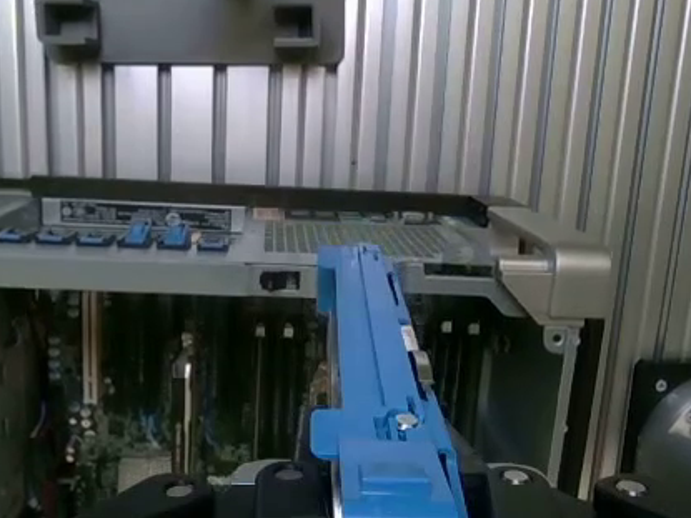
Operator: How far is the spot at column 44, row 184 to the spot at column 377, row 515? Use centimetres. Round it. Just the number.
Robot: 42
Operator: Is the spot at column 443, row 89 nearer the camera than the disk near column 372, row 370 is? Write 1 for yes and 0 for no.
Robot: 0
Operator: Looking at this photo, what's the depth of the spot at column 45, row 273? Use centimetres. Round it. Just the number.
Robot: 31
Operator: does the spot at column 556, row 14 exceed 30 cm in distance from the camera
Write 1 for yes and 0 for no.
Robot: 1
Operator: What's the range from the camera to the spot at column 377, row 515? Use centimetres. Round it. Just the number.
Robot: 10
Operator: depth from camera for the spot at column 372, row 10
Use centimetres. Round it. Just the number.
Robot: 46
